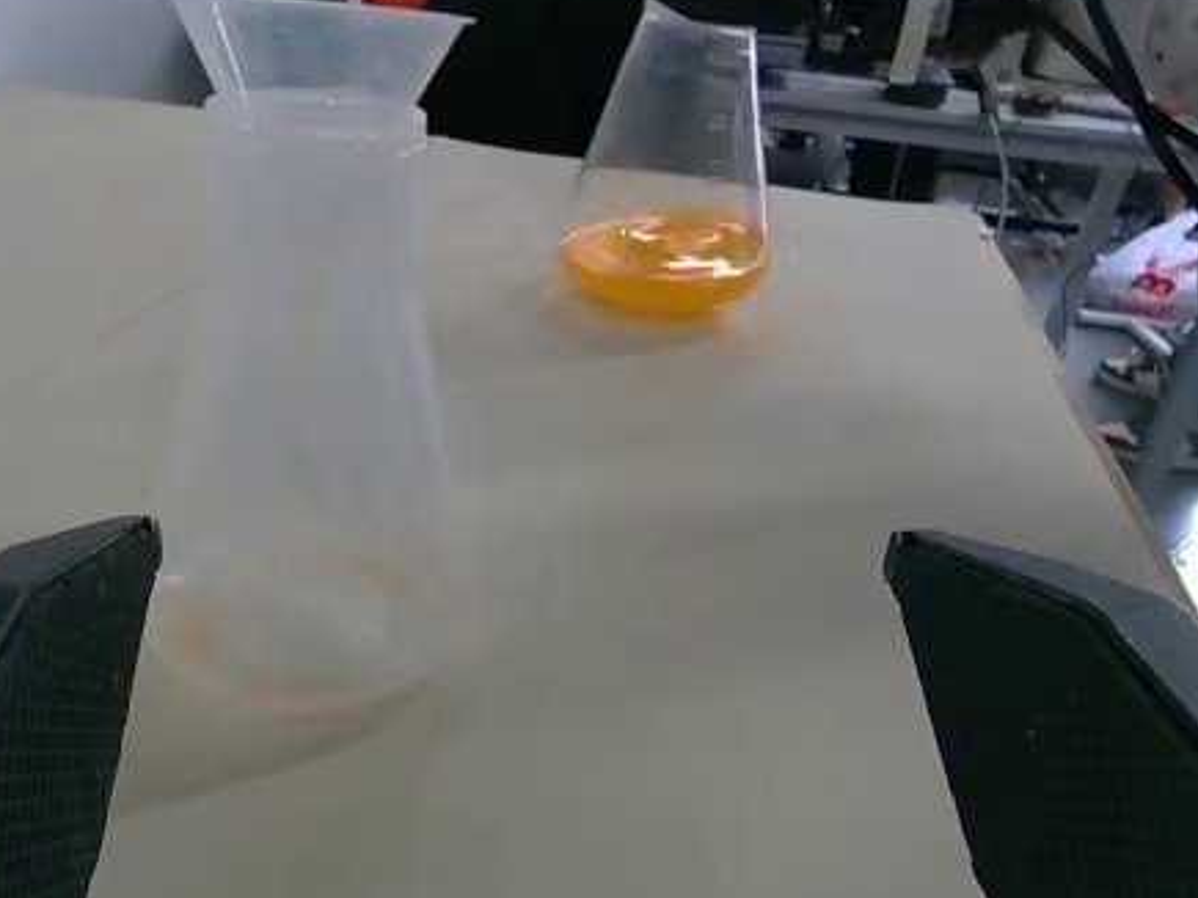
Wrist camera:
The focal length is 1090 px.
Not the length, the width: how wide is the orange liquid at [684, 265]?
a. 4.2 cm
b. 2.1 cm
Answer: a
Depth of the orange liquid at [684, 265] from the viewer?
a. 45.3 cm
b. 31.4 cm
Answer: a
